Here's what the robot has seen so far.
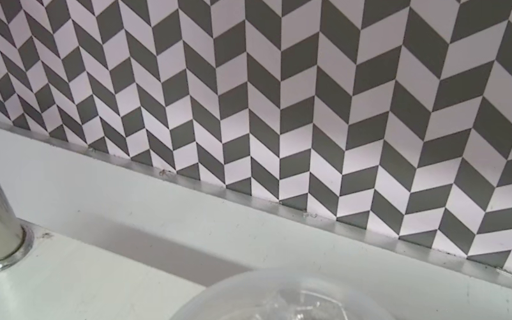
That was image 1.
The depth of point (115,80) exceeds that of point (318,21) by 9 cm.
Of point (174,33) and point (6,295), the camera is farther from point (174,33).
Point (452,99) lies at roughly 26 cm from the camera.
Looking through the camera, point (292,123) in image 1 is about 31 cm away.
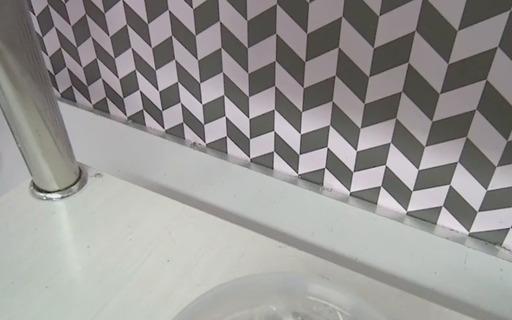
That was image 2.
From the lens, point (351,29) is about 30 cm away.
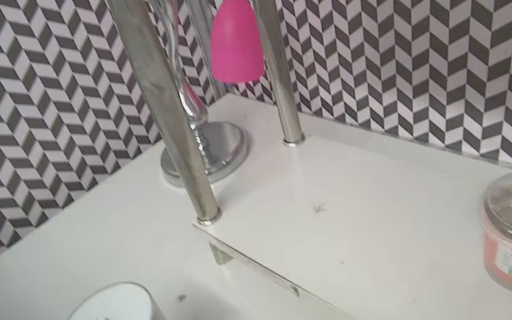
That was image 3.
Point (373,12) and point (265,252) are 35 cm apart.
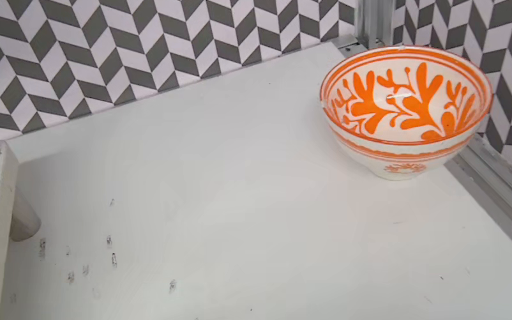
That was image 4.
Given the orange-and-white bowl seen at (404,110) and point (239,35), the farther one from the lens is point (239,35).
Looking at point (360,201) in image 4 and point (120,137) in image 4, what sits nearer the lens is point (360,201) in image 4.
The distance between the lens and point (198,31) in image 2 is 36 cm.
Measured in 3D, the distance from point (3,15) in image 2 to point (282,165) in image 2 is 24 cm.
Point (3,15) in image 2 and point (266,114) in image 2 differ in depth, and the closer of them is point (3,15) in image 2.
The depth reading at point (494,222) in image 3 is 31 cm.
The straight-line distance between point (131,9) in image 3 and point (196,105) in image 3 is 31 cm.
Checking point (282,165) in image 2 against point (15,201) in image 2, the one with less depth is point (15,201) in image 2.
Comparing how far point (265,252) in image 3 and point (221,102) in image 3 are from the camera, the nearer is point (265,252) in image 3.
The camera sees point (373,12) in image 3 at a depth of 59 cm.
